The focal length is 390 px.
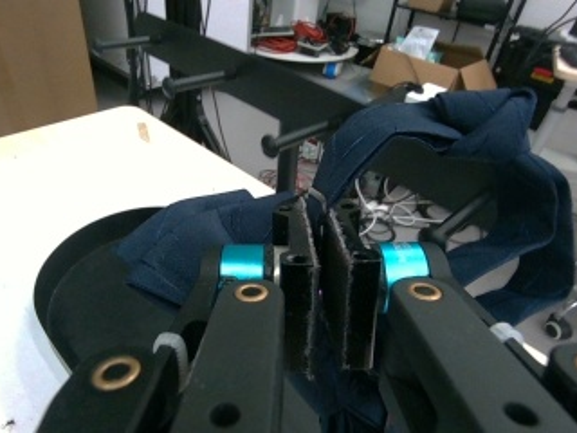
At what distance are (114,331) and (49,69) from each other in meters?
1.811

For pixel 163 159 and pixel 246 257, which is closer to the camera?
pixel 246 257

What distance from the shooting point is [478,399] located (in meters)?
0.047

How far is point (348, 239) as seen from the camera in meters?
0.085

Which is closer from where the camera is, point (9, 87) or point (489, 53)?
point (9, 87)

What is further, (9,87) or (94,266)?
(9,87)

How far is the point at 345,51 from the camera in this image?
2.985m

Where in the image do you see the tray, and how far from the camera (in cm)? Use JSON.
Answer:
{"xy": [74, 298], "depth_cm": 29.2}

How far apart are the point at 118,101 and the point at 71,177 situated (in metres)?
1.795

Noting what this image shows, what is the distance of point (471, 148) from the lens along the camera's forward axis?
0.334 ft

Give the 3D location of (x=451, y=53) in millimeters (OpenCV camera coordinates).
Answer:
(1005, -1008, 2451)

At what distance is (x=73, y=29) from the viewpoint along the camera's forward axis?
1.666 metres

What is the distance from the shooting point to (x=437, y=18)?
2741mm

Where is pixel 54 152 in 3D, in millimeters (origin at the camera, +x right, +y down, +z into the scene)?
(-283, -78, 459)

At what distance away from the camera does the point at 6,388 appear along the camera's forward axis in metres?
0.235

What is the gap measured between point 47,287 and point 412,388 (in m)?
0.294

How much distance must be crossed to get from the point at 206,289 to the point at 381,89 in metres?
2.673

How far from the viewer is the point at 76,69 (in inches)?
68.27
